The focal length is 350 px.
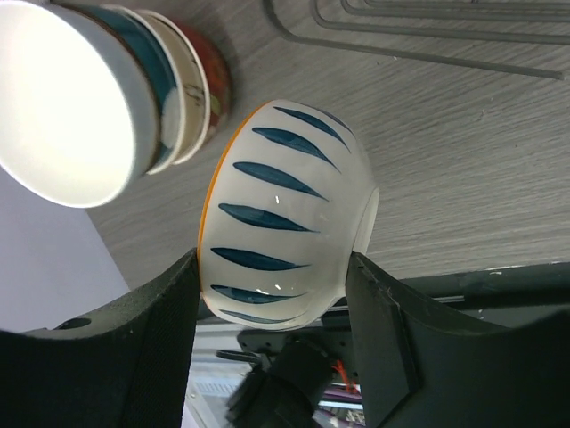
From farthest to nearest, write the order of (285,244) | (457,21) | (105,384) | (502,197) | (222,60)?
(222,60) > (502,197) > (457,21) > (285,244) > (105,384)

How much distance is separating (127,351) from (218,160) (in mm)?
296

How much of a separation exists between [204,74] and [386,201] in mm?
171

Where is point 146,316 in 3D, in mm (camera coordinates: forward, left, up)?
(82, 33, -24)

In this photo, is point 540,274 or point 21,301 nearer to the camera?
point 540,274

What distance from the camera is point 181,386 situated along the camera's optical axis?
0.112 meters

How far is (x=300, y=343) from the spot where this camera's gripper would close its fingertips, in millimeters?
258

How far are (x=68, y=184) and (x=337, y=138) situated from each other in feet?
0.588

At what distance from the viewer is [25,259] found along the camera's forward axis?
45.3 cm

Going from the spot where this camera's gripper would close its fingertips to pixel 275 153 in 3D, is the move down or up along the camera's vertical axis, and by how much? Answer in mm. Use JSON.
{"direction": "up", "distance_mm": 42}

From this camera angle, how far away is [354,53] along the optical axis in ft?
0.830

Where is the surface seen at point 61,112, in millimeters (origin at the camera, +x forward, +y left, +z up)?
(205, 133, 61)

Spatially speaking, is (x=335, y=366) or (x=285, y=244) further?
(x=335, y=366)

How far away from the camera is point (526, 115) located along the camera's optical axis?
0.720ft

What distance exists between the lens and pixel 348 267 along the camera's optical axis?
14.5 centimetres

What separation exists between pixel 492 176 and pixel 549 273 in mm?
85

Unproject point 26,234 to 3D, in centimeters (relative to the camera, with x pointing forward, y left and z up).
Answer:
(46.0, 34.5, -2.5)

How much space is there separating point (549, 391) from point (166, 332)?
0.086 meters

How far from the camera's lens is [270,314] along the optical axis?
139 mm

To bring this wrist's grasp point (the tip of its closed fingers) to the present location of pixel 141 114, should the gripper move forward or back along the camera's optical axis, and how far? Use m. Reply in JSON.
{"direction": "forward", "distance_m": 0.048}

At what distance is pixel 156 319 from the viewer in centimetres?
8.8

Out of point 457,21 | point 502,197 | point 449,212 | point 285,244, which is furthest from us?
point 449,212

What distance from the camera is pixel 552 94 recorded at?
209 millimetres

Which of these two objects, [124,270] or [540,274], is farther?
[124,270]

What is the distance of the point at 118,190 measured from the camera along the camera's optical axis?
21.3cm

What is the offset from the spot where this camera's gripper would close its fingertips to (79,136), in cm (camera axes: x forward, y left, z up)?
(5.6, 11.9, 6.5)

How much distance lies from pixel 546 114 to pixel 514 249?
9.6cm
